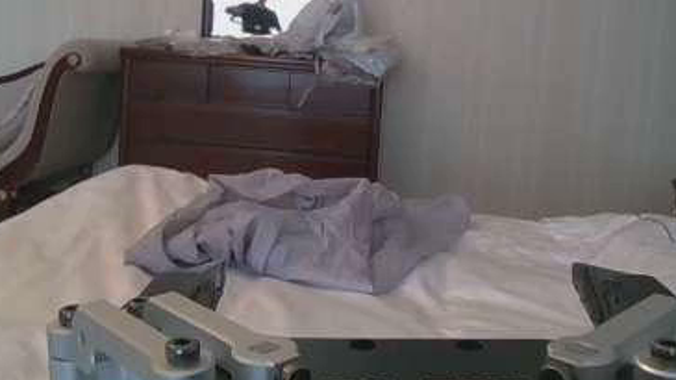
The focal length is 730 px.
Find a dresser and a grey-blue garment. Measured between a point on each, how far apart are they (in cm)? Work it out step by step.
Dresser: pixel (230, 114), depth: about 316.8 cm
Grey-blue garment: pixel (332, 232), depth: about 115.4 cm
Difference in the image plane: about 55.8 cm
Depth difference = 316.8 - 115.4 = 201.4 cm
Straight-line distance = sqrt(difference in the image plane^2 + depth difference^2) = sqrt(55.8^2 + 201.4^2) = 209.0 cm
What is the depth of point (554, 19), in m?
3.50
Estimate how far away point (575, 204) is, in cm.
357.7
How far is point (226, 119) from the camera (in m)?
3.17
